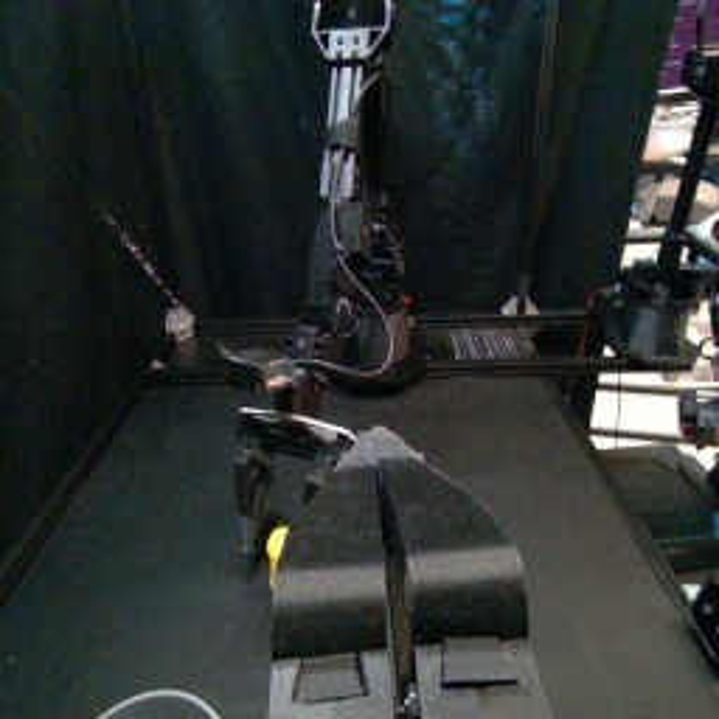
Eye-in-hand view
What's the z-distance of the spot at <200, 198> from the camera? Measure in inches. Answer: That's 41.3 inches.
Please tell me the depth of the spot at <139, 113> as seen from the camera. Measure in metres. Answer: Somewhere near 0.929 metres.
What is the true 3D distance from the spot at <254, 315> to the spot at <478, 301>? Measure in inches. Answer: Approximately 22.6 inches.
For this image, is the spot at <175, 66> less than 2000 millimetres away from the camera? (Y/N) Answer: Y.
